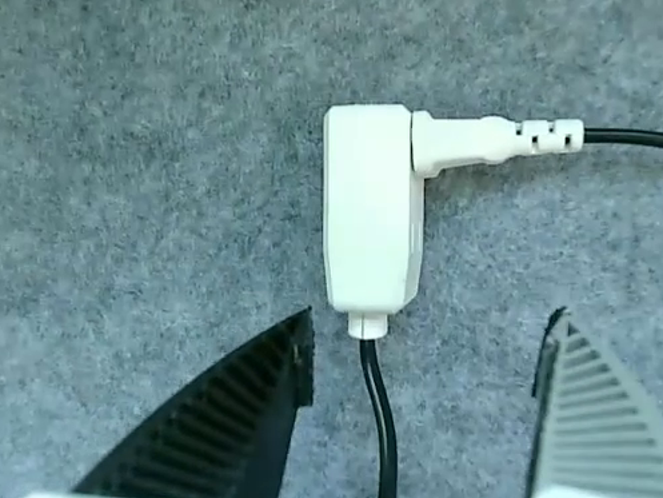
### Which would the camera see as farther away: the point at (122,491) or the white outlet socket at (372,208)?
The white outlet socket at (372,208).

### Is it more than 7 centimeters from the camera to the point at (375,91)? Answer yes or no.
Yes.

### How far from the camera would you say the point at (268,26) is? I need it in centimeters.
About 17.1 centimeters.

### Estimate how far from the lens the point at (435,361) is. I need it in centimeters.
About 16.3 centimeters.

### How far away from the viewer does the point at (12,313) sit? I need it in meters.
About 0.210 meters.

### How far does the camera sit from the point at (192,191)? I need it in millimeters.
About 183 millimeters.

